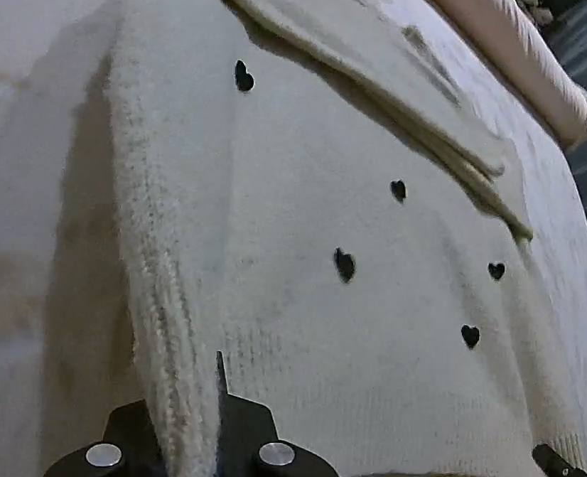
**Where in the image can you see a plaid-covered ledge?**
This photo doesn't show any plaid-covered ledge.

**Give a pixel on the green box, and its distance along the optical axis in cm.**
I don't see the green box anywhere in the frame.

